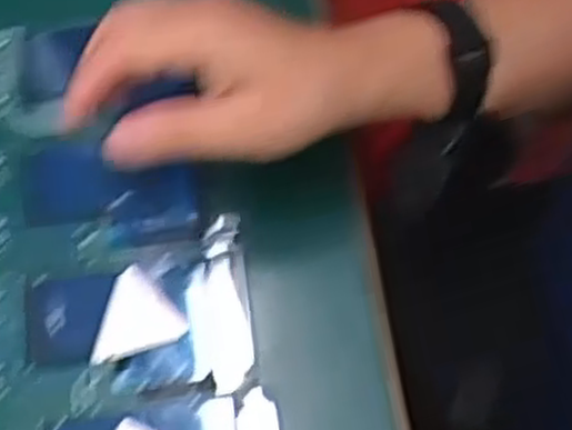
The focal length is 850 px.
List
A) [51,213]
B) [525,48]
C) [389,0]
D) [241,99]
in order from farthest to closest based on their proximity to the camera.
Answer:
[389,0]
[51,213]
[525,48]
[241,99]

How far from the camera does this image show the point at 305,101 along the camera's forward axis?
0.380 meters

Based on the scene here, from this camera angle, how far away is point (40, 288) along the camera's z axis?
0.433 metres

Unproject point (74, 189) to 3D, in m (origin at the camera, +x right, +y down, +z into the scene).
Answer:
(-0.112, -0.014, 0.458)

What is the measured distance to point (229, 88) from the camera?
1.217ft

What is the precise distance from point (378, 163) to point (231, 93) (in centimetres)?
9.4

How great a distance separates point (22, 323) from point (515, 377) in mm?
273

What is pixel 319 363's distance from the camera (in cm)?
42.0

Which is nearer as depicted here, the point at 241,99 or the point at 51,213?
the point at 241,99

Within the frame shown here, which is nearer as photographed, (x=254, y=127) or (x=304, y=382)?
(x=254, y=127)

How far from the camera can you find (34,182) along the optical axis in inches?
17.93

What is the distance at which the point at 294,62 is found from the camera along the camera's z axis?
37.8 cm

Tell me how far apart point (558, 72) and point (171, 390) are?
24.3 centimetres

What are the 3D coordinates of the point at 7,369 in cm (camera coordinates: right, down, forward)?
(-13.5, 7.5, 42.0)

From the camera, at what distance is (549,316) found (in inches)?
17.50

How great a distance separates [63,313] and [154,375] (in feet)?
0.186

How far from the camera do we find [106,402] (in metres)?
0.408

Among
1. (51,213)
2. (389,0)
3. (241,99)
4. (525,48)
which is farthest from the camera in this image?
(389,0)

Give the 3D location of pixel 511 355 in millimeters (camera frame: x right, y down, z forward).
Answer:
(131, 81, 489)

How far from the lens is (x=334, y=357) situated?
42.4 centimetres

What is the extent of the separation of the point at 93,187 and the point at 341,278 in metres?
0.142

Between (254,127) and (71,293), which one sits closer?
(254,127)

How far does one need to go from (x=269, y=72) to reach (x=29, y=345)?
180 mm
